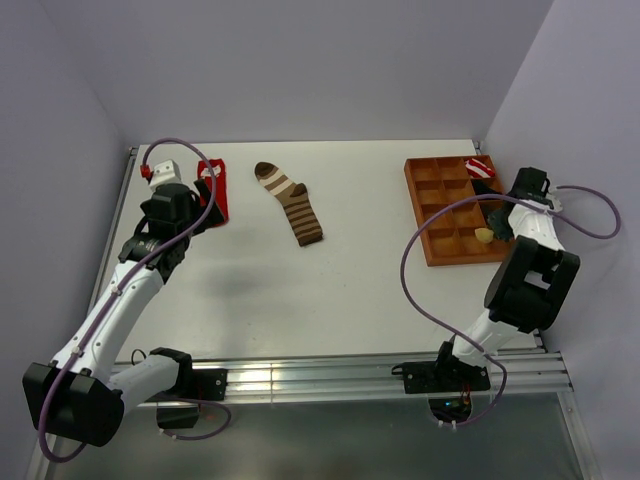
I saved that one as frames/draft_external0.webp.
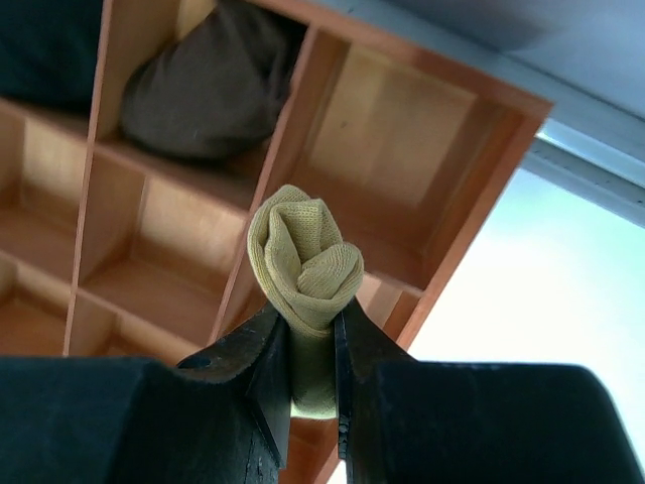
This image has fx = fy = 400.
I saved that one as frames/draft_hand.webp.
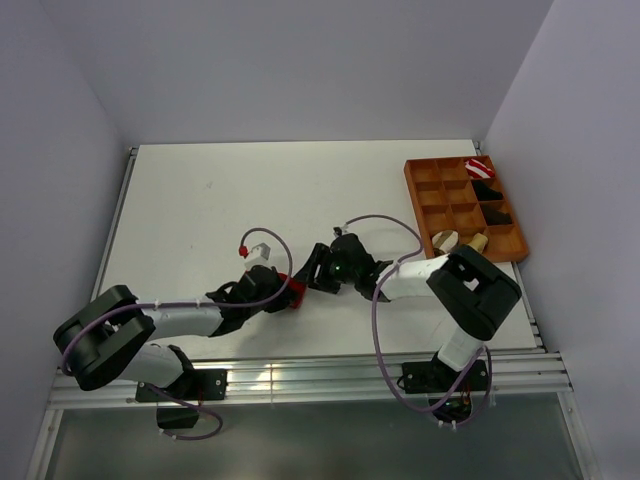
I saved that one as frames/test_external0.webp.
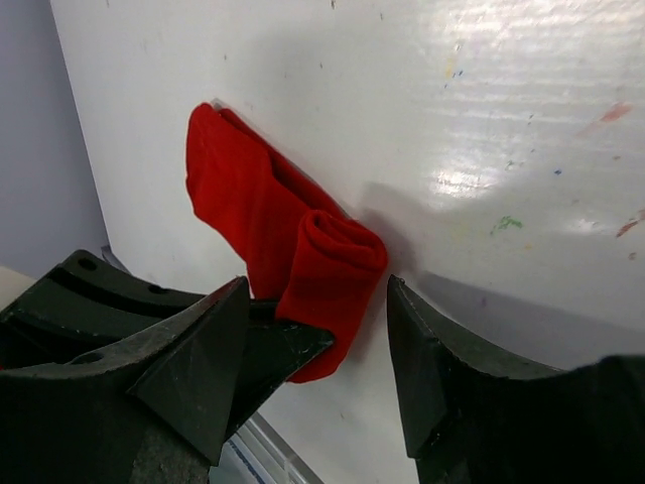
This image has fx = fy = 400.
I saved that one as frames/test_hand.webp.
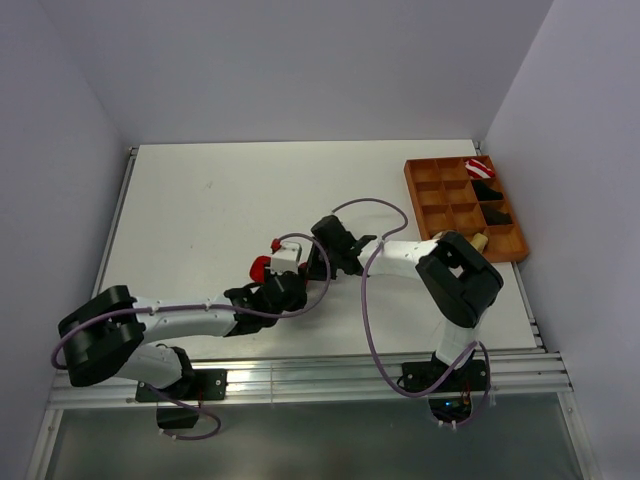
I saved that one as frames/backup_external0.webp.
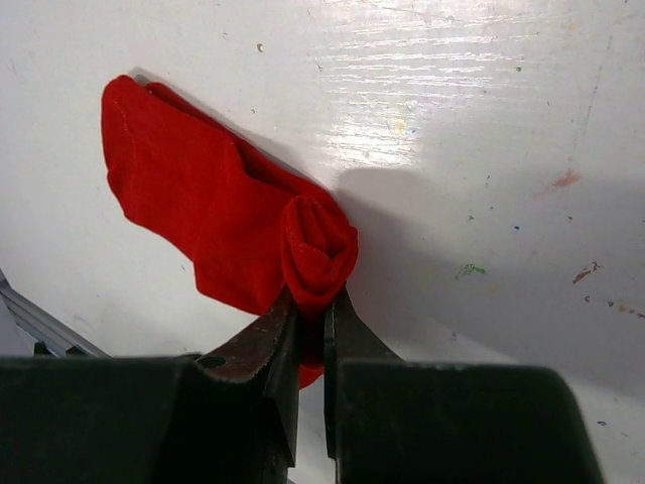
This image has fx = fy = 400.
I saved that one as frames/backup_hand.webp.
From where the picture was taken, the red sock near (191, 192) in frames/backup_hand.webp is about 185 millimetres away.
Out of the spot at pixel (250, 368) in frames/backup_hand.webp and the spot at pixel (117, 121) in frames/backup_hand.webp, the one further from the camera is the spot at pixel (117, 121) in frames/backup_hand.webp.
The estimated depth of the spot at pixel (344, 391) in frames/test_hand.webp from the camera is 217 millimetres.
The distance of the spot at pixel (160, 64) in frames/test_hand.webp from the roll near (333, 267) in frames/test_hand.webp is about 220 millimetres.
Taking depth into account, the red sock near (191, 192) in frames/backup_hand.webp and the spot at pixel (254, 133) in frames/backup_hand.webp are 51 millimetres apart.
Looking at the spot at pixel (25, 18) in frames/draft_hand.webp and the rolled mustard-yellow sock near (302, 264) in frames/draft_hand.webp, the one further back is the spot at pixel (25, 18) in frames/draft_hand.webp.
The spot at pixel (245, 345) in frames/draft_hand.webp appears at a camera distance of 86 millimetres.
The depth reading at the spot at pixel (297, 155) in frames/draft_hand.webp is 200 millimetres.
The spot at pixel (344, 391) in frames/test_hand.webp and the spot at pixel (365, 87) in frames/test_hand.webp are 157 millimetres apart.
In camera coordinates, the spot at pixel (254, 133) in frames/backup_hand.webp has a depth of 153 millimetres.
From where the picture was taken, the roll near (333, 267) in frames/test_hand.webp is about 154 millimetres away.
